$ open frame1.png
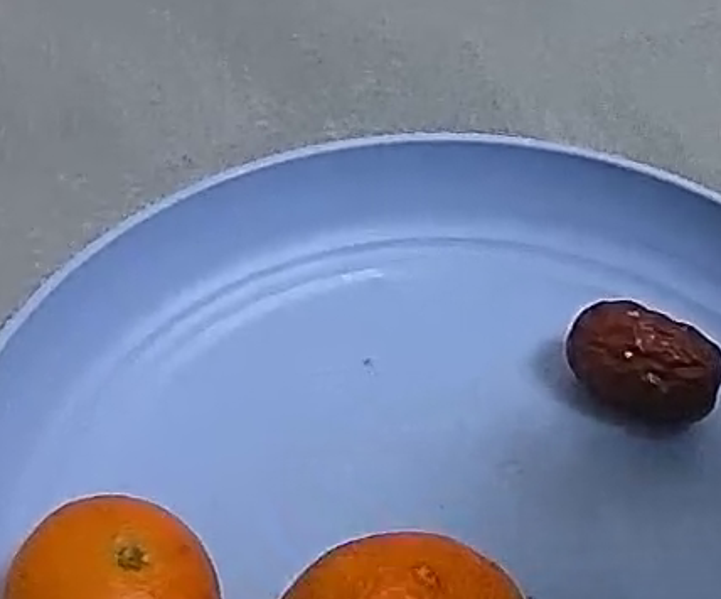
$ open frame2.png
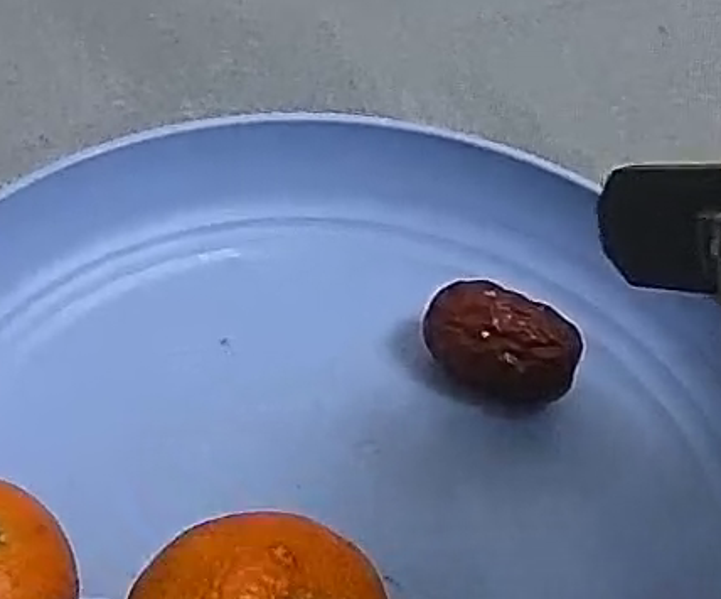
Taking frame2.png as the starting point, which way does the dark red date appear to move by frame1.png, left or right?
right
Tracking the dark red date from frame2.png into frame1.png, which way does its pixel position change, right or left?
right
